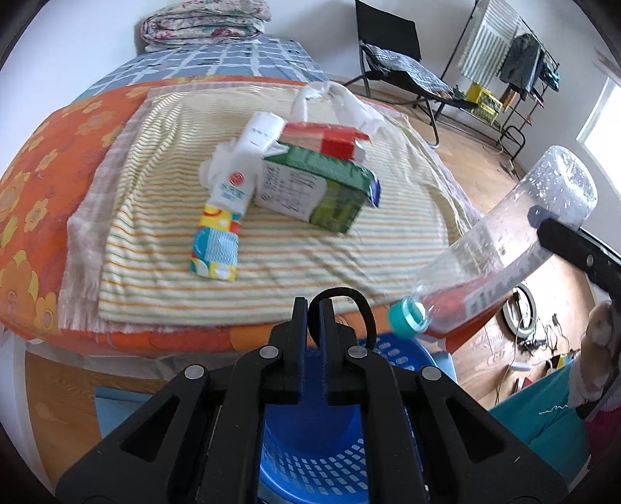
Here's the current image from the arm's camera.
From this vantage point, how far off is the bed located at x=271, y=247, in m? 0.231 metres from the camera.
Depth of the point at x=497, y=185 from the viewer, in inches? Its depth is about 51.5 inches.
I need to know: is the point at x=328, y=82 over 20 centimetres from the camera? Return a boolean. True
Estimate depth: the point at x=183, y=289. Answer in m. Somewhere near 0.187 metres.
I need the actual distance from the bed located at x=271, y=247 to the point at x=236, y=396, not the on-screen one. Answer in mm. Close to 181 millimetres.
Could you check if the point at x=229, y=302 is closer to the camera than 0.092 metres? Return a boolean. False
